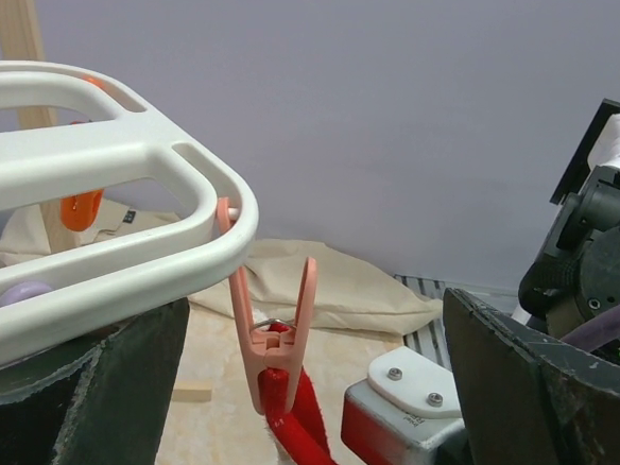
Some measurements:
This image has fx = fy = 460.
Distance of the pink clip located at 273,349 from the lens? Use cm. A rough figure will do. Answer in JSON.
Answer: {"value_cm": 15}
The pink clip located at 273,349, left of the hand or right of it? Answer in JSON.
Answer: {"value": "left"}
